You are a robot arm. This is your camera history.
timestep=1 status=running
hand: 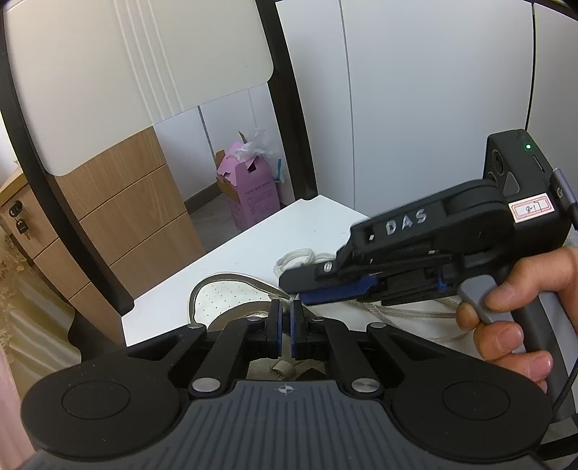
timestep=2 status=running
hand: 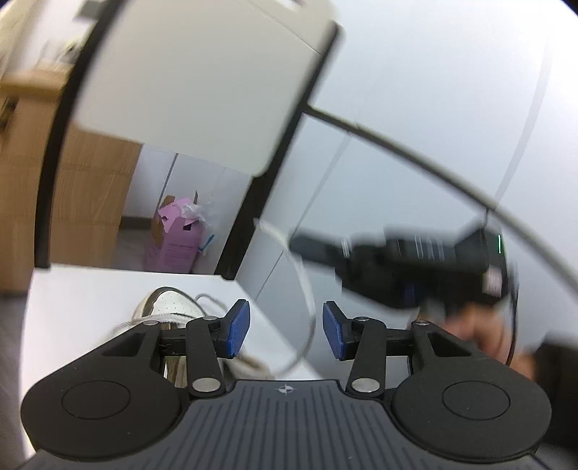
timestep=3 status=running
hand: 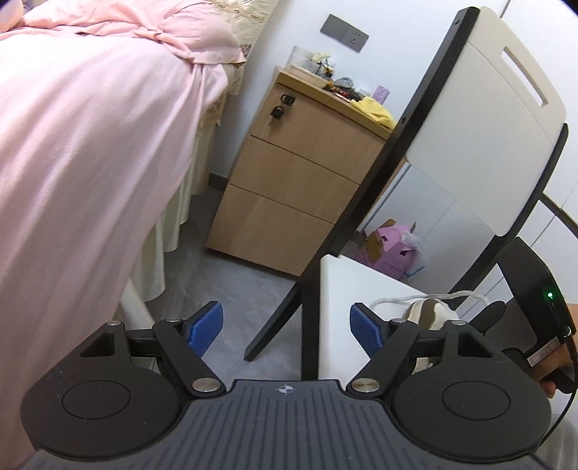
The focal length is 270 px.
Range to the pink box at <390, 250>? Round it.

I'd say 0.92 m.

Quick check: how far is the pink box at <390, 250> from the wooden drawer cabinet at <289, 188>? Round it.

Close to 0.45 m.

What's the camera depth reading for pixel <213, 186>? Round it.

Roughly 1.10 m.

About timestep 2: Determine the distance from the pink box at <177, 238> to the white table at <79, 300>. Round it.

0.59 m or so.

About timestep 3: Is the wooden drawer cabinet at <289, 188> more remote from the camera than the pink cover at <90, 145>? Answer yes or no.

yes

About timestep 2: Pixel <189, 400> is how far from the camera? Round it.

Roughly 0.05 m.

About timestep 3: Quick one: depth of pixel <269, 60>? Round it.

Pixel <269, 60> sits about 0.85 m away.

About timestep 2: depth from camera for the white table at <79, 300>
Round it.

Around 0.24 m.

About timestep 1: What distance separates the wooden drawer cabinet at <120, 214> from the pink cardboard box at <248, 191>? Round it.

Best guess: 0.41 m.

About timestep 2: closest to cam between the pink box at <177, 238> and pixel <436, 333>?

That would be pixel <436, 333>.

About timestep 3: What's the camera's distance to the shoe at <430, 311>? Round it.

It's about 0.34 m away.

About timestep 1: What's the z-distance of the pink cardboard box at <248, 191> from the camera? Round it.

0.83 m, roughly.

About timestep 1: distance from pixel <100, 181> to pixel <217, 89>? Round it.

About 0.38 m.

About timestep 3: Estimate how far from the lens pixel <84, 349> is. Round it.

Maybe 0.07 m.

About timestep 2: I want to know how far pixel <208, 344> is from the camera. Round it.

0.08 m or so.

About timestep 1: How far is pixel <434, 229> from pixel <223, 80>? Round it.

Estimated: 0.28 m.

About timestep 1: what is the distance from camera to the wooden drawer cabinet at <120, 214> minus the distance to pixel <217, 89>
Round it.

Estimated 0.27 m.

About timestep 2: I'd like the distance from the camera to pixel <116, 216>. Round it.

The camera is 0.60 m from pixel <116, 216>.

